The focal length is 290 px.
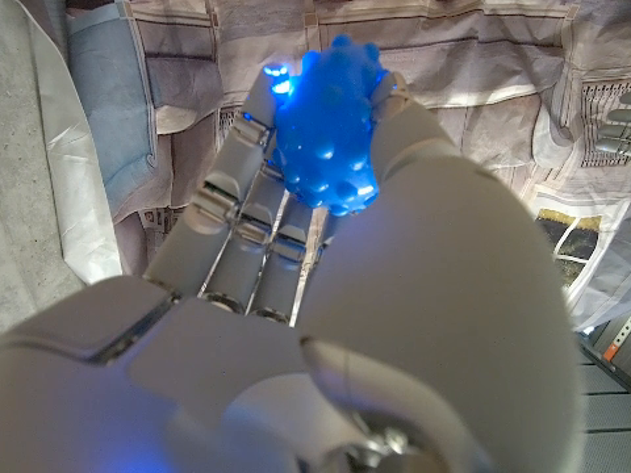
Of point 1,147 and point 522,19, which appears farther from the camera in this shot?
point 522,19

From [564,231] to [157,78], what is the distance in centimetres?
107.7

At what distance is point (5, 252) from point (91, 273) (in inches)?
7.48

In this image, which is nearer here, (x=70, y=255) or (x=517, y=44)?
(x=70, y=255)

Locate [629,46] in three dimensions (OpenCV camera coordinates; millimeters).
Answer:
(674, -378, 703)

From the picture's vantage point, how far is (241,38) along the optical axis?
0.556m

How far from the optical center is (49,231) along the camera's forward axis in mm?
579

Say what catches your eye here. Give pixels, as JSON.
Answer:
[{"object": "stress ball", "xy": [325, 125]}]

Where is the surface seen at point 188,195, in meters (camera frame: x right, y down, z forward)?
(-0.298, -0.089, 0.669)

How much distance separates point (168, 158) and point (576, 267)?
44.69 inches

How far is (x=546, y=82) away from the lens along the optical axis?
2.310 ft

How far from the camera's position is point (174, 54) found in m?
0.589

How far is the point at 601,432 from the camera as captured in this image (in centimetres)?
161.1

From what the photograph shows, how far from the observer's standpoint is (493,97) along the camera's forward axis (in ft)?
2.314

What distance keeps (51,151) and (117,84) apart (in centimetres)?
18.4

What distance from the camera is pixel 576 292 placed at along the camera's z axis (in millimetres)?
943

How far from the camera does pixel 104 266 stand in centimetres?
65.7

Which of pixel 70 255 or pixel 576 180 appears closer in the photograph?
pixel 70 255
